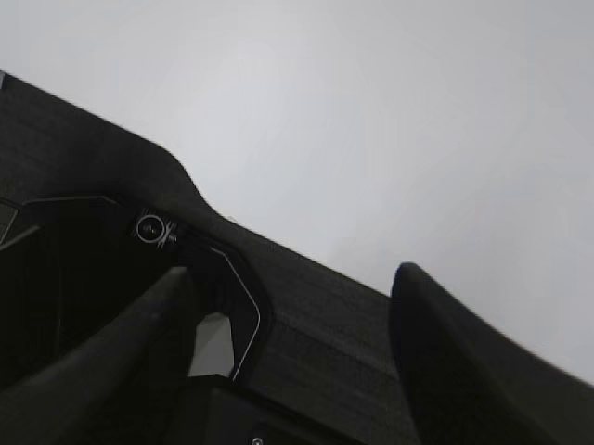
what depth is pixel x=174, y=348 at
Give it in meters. Around 0.102 m
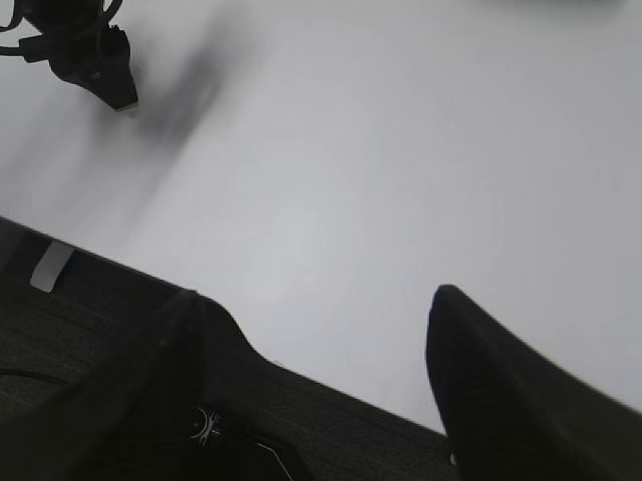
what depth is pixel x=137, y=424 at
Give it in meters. Around 0.079 m
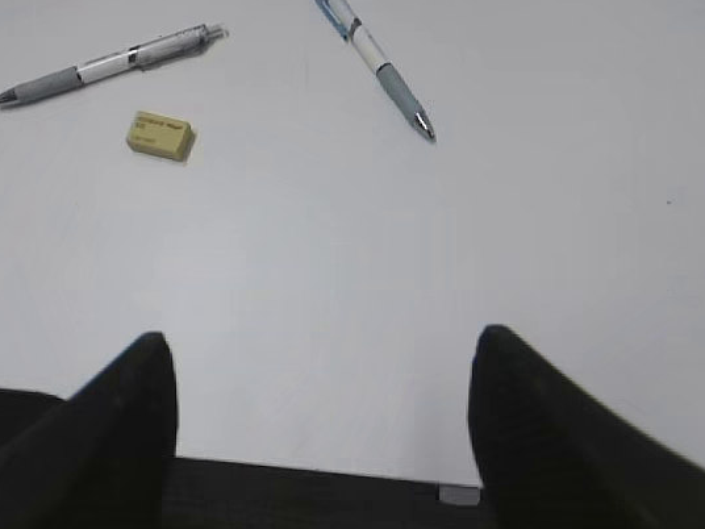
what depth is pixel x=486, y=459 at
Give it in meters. Around 0.114 m
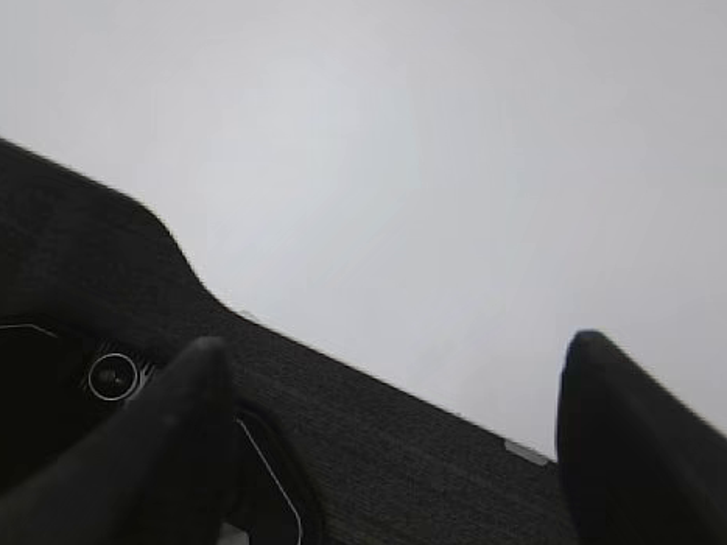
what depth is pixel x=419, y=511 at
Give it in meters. Around 0.972 m
